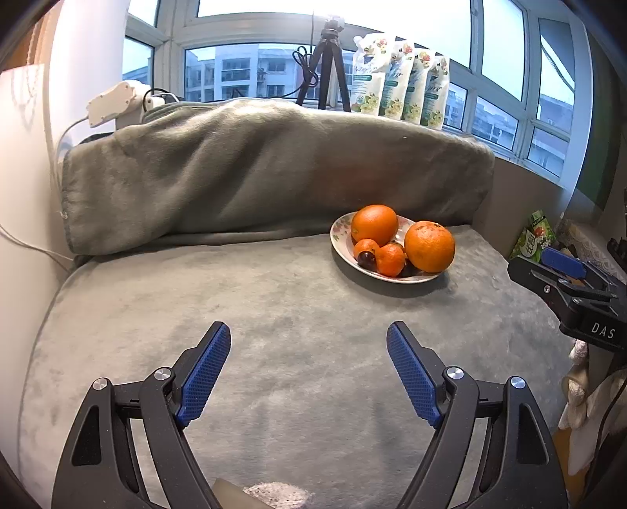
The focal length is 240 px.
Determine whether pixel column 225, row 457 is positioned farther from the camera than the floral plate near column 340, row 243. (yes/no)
No

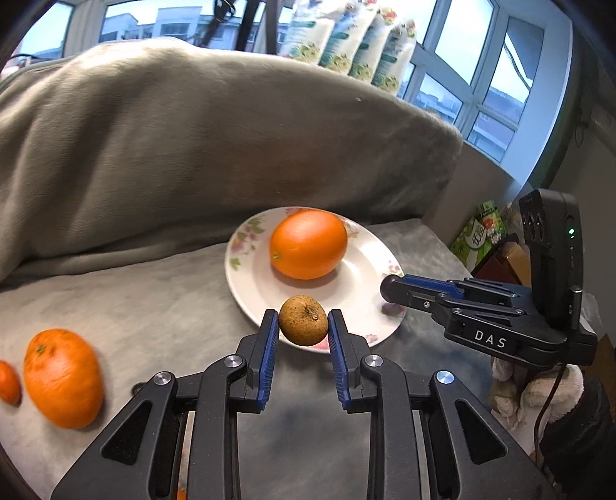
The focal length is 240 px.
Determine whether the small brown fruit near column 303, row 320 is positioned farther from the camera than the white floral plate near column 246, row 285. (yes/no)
No

